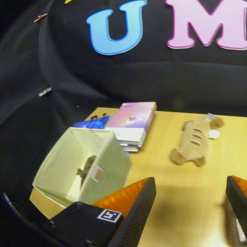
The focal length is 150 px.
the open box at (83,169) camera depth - 21 inches
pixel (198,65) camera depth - 21 inches
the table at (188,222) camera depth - 11 inches
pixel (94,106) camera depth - 41 inches
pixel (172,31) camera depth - 19 inches
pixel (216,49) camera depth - 17 inches
